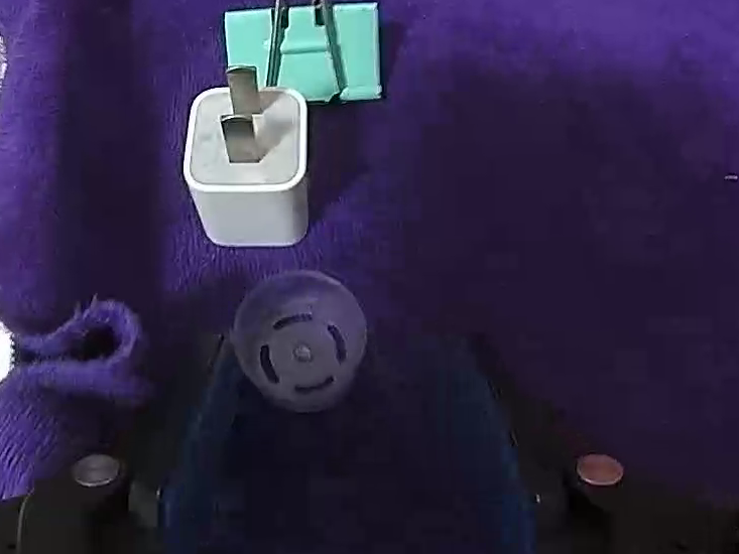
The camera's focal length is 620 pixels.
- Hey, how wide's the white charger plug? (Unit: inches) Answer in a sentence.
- I'd say 1.0 inches.
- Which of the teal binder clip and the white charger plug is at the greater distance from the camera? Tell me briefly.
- the teal binder clip
